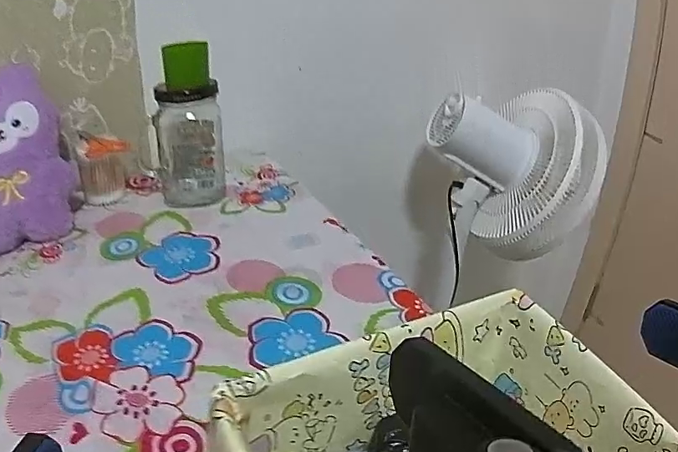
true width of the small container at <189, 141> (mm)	74
